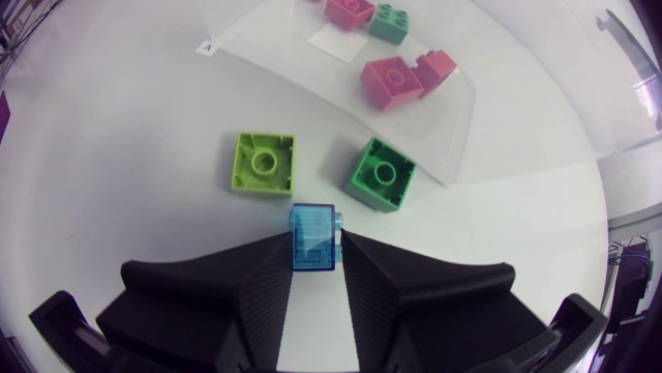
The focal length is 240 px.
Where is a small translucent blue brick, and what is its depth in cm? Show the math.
Location: (314, 230)
Endpoints: (314, 204), (314, 270)
Size in the image = 270 − 204 = 66 px
Real size ≈ 3.1 cm
Distance = focal length × real size ÷ size in the image = 240 × 3.1 ÷ 66 = 11.3 cm
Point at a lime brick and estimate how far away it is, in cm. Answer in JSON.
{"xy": [263, 163], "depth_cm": 12.5}
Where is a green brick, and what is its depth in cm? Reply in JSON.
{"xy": [380, 174], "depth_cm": 13.5}
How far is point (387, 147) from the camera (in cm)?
13.1
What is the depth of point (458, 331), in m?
0.032
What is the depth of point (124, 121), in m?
0.129
